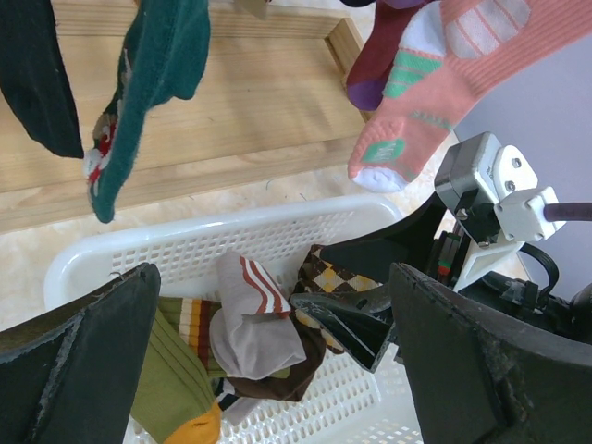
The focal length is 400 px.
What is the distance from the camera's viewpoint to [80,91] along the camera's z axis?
1.401ft

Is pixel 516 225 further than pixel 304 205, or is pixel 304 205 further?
pixel 304 205

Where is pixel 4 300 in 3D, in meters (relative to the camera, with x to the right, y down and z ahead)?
(-0.254, 0.068, 0.330)

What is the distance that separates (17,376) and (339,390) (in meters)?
0.425

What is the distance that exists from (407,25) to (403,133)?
10.7 cm

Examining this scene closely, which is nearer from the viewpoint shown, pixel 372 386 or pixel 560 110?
pixel 372 386

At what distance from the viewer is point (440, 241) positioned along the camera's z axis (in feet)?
0.811

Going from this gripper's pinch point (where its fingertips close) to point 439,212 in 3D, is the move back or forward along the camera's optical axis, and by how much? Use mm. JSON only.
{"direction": "forward", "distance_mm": 121}

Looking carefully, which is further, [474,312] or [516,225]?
[516,225]

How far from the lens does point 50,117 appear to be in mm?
188

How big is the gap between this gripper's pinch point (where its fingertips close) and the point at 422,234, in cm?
16.7

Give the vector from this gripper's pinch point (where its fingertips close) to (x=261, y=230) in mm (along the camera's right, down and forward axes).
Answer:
(-25, -11, 229)

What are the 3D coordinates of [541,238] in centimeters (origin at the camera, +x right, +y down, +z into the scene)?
(11.3, 0.7, 18.9)

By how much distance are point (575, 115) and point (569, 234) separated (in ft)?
0.640

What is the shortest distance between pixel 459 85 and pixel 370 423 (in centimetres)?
36.1

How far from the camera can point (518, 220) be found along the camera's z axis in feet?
0.619

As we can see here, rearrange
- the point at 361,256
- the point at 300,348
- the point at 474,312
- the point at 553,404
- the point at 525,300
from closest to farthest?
the point at 553,404 < the point at 474,312 < the point at 525,300 < the point at 361,256 < the point at 300,348

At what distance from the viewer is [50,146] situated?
0.204 meters

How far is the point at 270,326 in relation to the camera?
0.384 meters

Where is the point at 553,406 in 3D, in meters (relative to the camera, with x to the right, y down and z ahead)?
(0.040, 0.029, 0.064)

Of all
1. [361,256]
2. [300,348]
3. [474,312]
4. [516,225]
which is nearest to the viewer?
[474,312]

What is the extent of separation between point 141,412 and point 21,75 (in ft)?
0.878

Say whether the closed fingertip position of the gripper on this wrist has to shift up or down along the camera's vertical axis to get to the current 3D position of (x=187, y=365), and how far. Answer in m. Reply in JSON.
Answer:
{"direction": "down", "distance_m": 0.110}

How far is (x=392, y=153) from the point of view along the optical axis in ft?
1.481

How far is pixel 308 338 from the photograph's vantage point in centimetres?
40.8

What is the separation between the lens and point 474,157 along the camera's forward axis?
0.661 ft

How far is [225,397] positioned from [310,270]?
0.512 ft
